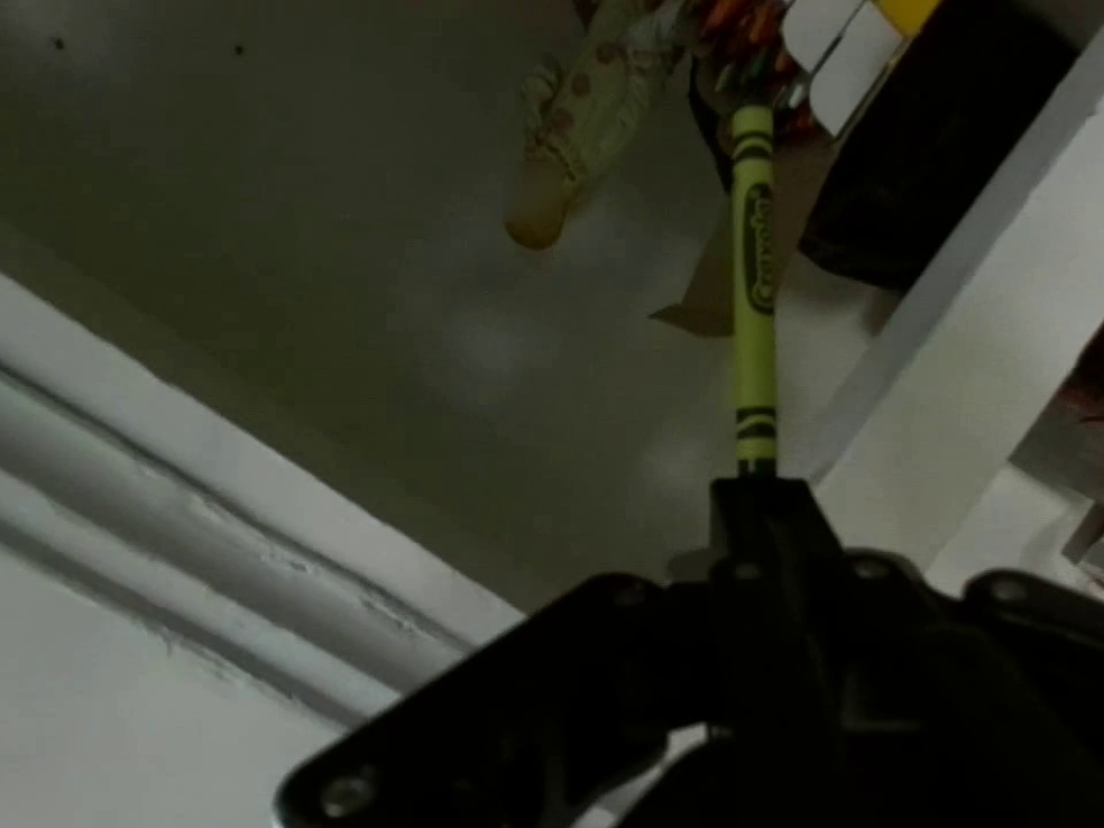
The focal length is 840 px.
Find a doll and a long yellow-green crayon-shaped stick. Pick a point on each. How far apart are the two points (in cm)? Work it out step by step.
Doll: at (589, 101), depth ~ 39.6 cm
Long yellow-green crayon-shaped stick: at (763, 354), depth ~ 17.1 cm
Difference across the image ~ 14.3 cm
Depth difference = 39.6 - 17.1 = 22.5 cm
Total distance = sqrt(difference across the image**2 + depth difference**2) = sqrt(14.3**2 + 22.5**2) = 26.7 cm
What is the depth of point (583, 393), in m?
0.647
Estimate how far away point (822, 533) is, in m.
0.142
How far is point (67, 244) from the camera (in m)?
0.559
